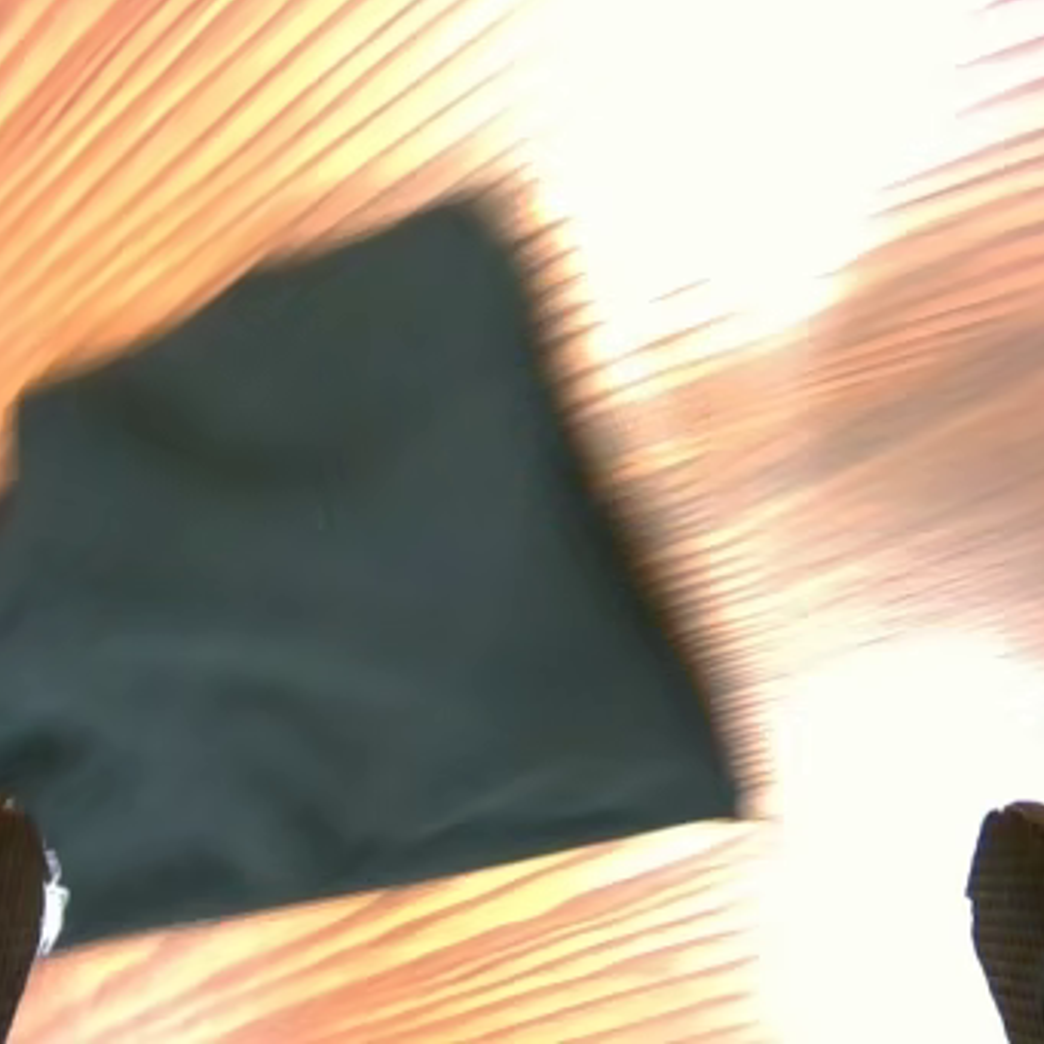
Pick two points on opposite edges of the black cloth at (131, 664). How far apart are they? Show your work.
Real span ≈ 17.9 cm
Endpoints: (35, 389), (220, 915)
Apparent span = √((220 - 35)² + (915 - 389)²) = 558 px
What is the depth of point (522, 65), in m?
0.232
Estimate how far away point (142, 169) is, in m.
0.273
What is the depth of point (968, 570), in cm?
23.0
